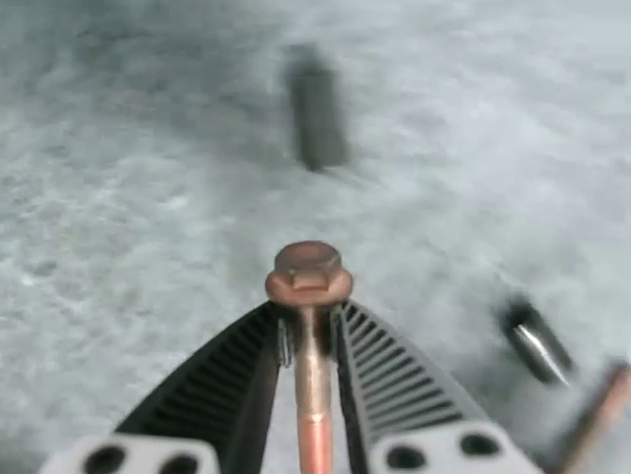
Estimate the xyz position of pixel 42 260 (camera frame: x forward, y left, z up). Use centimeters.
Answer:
(16.2, 9.6, -0.8)

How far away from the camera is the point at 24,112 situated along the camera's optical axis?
0.153 metres

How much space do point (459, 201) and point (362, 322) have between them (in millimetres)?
87

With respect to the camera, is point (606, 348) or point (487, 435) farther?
point (606, 348)

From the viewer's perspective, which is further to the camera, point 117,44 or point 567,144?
point 567,144

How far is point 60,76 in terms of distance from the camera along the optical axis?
15.3cm

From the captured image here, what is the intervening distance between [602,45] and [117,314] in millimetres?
211

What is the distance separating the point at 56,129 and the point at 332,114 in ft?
0.311

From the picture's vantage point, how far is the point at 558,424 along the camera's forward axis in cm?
20.5

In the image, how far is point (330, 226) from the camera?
0.175 meters

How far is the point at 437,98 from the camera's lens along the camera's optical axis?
0.172 metres

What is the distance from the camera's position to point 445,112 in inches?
6.83

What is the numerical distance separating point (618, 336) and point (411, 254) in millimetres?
104

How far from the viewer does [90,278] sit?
0.165 metres

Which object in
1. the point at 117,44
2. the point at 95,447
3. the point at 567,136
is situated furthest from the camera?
the point at 567,136

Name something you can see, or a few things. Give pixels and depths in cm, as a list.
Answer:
- bolt [309, 273]: 11.3 cm

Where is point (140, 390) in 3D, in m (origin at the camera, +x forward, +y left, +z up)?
(0.174, 0.066, -0.058)

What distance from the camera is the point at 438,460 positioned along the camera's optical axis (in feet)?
0.234
